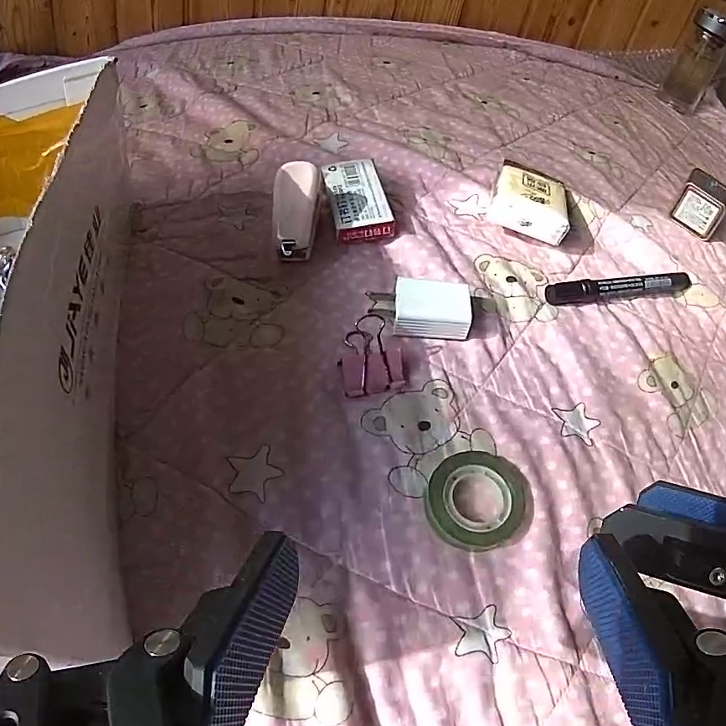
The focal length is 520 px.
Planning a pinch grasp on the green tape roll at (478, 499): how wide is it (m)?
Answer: 0.054 m
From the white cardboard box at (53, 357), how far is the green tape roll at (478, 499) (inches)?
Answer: 7.7 in
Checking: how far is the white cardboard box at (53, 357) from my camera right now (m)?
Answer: 0.144 m
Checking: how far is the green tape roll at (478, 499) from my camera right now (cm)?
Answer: 24.7 cm
